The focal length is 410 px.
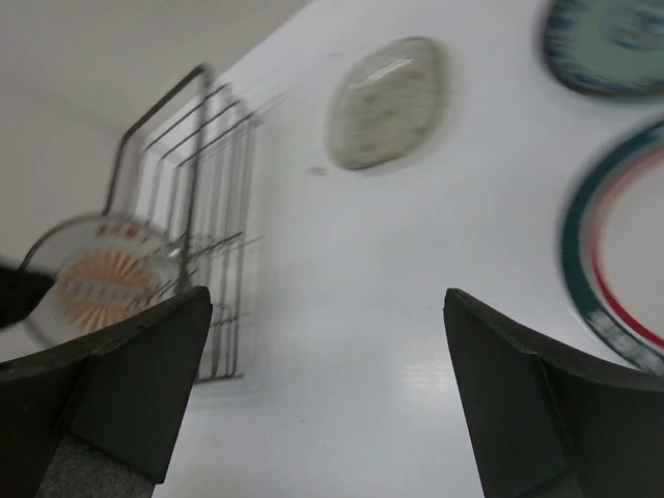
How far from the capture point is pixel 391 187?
1.285 ft

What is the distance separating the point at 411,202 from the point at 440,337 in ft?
0.407

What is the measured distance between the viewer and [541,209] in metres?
0.296

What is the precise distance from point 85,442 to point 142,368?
0.023 metres

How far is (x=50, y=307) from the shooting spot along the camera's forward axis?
0.452m

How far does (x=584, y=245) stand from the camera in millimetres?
270

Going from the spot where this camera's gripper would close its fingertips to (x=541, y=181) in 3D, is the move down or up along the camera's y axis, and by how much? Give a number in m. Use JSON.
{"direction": "up", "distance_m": 0.068}

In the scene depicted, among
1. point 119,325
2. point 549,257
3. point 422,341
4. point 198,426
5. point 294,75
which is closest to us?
point 119,325

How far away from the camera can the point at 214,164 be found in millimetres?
625

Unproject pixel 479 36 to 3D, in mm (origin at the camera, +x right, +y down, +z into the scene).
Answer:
(128, -193, 372)

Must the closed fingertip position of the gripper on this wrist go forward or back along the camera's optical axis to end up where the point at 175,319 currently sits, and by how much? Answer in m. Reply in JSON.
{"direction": "back", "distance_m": 0.029}

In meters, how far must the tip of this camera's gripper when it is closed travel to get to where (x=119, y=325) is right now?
0.068

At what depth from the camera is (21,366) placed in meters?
0.076

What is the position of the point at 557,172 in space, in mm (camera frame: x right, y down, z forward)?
(158, -53, 295)

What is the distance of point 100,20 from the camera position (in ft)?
2.049

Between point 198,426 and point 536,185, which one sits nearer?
point 536,185

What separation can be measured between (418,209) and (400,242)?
3.4cm

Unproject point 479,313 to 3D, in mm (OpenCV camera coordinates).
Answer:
(39, 19, 114)

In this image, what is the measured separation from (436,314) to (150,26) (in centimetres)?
63.8

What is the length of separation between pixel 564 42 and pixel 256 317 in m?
0.394

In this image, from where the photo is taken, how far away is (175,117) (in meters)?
0.765

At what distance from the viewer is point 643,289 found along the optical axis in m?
0.244

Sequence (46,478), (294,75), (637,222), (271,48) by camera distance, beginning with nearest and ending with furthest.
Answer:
(46,478), (637,222), (294,75), (271,48)

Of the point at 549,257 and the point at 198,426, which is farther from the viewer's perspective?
the point at 198,426

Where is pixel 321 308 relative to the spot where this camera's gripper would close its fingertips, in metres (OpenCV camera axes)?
(-0.014, 0.043, 0.258)

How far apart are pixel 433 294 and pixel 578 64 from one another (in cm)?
20.6

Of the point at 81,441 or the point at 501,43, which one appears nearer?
the point at 81,441
